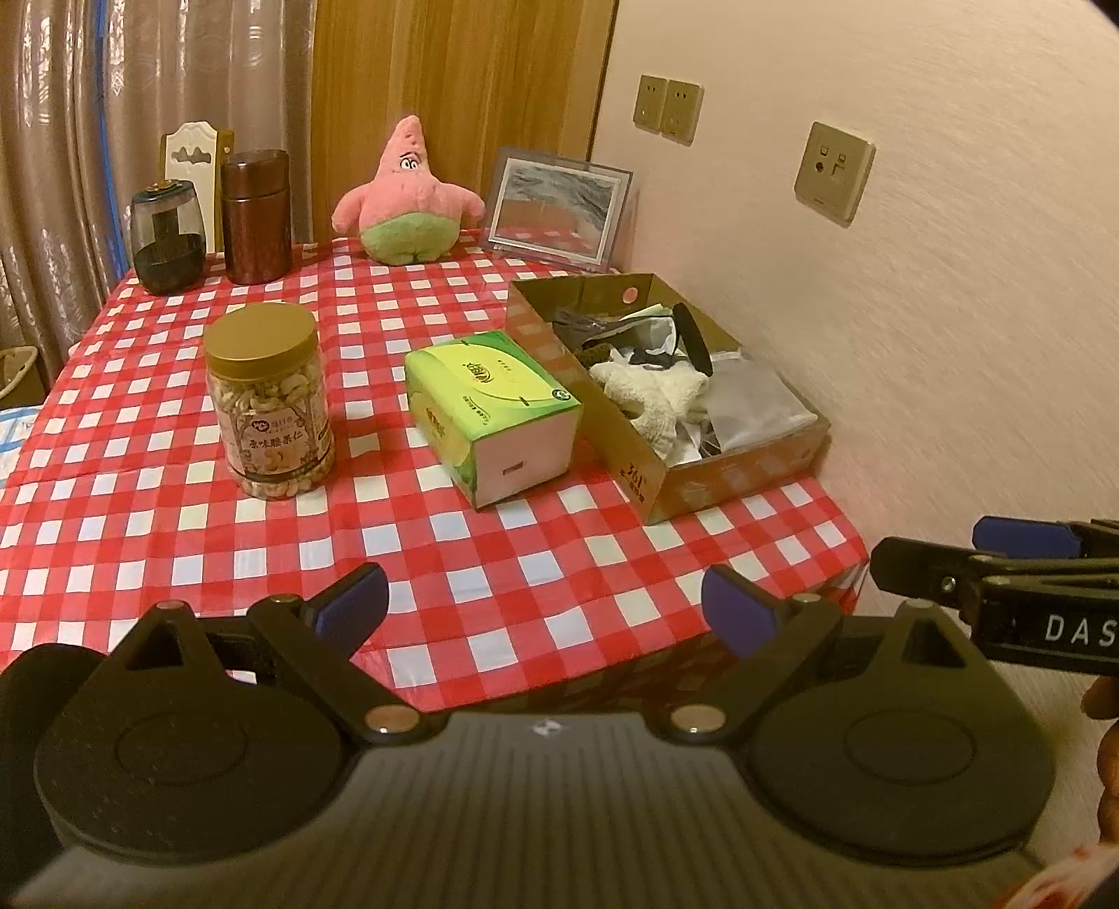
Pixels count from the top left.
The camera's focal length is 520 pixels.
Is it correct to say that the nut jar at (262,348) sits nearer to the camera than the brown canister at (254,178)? yes
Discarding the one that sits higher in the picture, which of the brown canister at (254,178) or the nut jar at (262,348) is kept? the nut jar
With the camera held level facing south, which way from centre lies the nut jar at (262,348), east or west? east
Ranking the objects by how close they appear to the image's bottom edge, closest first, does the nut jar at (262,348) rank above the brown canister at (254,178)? yes
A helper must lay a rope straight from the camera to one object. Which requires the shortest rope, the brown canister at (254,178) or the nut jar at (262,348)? the nut jar
